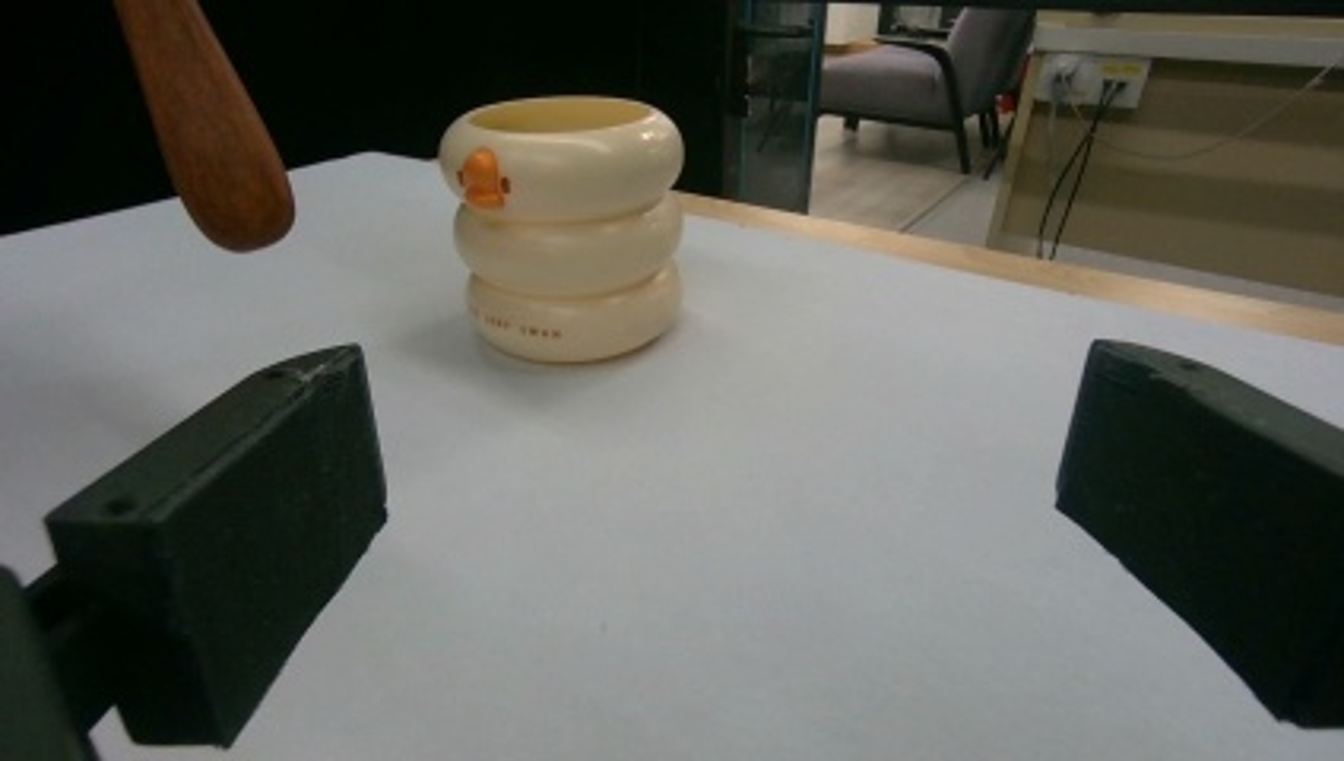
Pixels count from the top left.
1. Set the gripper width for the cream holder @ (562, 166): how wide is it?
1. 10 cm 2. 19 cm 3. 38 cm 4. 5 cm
1. 10 cm
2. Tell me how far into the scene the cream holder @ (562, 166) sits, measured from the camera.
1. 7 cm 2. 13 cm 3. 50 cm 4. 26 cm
4. 26 cm
